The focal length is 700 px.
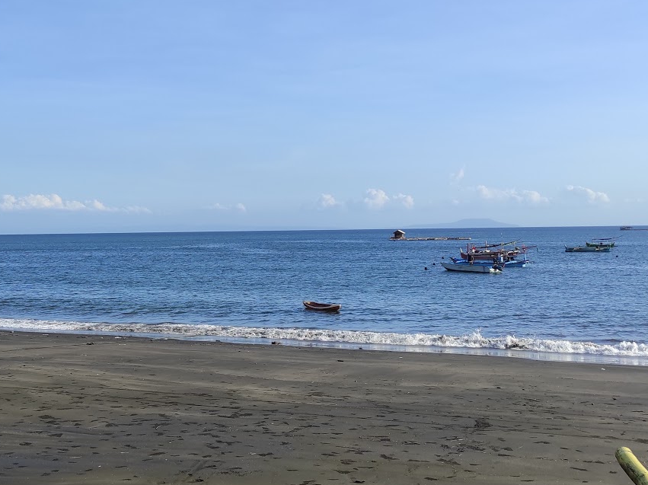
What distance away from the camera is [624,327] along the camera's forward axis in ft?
95.5

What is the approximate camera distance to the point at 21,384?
525 inches

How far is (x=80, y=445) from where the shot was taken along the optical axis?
902cm

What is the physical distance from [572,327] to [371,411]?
63.7ft

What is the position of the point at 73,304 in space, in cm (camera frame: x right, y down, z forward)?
(-1367, 342, 3658)

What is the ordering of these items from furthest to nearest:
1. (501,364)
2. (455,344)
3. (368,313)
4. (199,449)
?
(368,313), (455,344), (501,364), (199,449)

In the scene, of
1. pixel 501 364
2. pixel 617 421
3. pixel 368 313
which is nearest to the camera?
pixel 617 421

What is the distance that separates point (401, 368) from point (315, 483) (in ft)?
29.2

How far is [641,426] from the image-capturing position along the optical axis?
1131 centimetres

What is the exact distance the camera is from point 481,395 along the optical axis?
13.5 meters

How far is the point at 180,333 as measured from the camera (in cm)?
2458

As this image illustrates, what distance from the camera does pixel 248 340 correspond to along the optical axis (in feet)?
75.1

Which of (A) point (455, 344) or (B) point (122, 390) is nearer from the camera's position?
(B) point (122, 390)

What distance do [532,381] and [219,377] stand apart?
21.5ft

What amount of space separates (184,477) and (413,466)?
2.77 meters

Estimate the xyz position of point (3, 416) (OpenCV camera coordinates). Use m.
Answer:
(-5.11, 2.80, 10.57)

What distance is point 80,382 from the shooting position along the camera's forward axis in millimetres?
13792

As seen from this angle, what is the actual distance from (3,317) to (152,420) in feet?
75.9

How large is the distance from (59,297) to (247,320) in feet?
52.4

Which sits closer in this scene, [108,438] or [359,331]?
[108,438]

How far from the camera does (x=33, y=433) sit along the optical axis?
9.61m

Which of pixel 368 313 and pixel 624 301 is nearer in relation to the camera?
pixel 368 313

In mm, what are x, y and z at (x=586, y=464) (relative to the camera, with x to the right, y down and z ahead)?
(3134, 2696, 8996)
